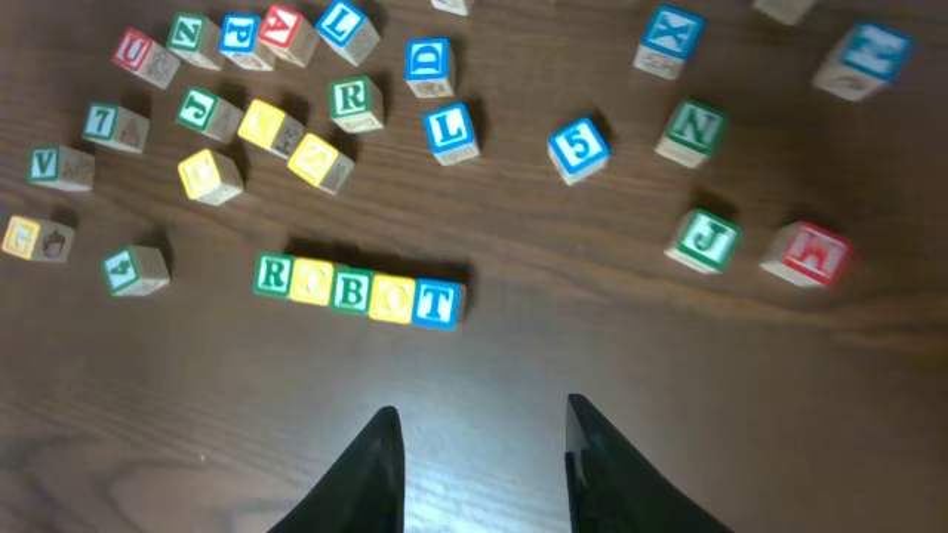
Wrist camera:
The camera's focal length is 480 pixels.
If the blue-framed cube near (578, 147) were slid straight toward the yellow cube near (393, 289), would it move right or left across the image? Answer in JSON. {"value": "left"}
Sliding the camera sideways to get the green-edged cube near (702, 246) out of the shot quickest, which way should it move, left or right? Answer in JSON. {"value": "left"}
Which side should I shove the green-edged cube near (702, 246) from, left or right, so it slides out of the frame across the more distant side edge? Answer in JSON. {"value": "right"}
